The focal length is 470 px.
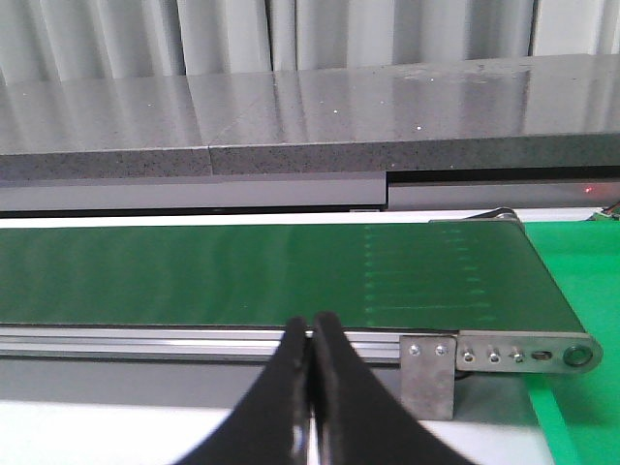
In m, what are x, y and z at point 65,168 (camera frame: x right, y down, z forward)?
(-0.323, -0.071, 0.623)

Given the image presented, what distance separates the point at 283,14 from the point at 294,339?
3.678 ft

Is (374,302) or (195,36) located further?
(195,36)

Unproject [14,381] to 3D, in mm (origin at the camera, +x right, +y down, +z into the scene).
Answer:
(-237, 126, 378)

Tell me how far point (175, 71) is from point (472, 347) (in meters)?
1.10

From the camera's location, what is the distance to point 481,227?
39.6cm

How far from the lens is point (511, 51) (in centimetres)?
107.1

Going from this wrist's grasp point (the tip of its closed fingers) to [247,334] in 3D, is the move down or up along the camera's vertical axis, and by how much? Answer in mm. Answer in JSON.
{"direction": "down", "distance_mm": 41}

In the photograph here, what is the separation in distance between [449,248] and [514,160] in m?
0.24

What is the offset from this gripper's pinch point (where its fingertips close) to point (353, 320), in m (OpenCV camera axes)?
(0.024, 0.030, 0.185)

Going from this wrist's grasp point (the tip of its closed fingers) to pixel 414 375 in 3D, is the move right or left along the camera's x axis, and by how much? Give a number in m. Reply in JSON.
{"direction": "right", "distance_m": 0.062}

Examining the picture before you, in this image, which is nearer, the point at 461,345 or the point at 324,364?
the point at 324,364

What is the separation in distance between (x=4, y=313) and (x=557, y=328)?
369 mm

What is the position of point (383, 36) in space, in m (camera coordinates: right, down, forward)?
(0.161, -0.431, 1.103)

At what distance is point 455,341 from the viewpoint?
0.28 metres

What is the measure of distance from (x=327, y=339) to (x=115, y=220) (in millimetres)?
600

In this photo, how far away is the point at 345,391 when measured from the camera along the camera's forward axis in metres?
0.08

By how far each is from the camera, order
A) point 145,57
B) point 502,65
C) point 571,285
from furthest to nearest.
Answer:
1. point 145,57
2. point 502,65
3. point 571,285

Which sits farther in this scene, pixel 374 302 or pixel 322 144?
pixel 322 144

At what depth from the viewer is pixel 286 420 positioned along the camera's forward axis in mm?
72

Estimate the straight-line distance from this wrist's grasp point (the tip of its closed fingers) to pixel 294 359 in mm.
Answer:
28

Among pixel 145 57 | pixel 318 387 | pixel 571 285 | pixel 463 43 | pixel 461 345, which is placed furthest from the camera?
pixel 145 57

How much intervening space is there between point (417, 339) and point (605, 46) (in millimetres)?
1030

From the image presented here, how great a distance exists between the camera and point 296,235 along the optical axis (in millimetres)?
408

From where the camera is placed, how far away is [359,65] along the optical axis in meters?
1.15

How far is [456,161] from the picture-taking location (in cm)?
55.7

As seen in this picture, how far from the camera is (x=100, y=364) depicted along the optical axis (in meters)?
0.39
